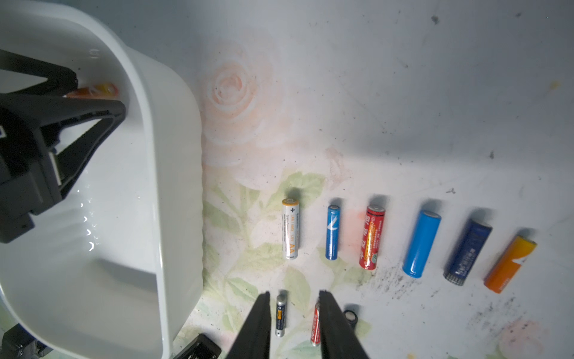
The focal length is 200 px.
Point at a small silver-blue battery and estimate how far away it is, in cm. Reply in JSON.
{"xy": [280, 315], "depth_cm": 19.9}
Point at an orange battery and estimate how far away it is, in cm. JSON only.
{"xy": [96, 90], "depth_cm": 16.9}
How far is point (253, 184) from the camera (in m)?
0.176
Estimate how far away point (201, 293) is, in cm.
21.9
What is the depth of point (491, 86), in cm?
12.9
